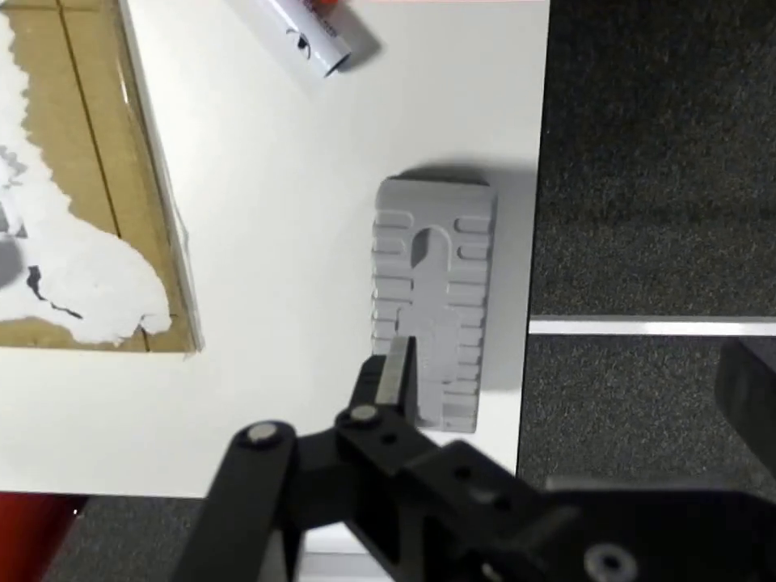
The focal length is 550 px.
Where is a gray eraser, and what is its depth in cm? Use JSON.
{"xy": [436, 308], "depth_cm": 25.0}
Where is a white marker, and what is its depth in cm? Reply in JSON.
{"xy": [305, 36], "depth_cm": 23.6}
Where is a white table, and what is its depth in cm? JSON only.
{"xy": [289, 242], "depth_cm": 29.8}
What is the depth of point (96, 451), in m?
0.369
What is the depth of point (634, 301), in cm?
114.1
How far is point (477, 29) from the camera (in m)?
0.249
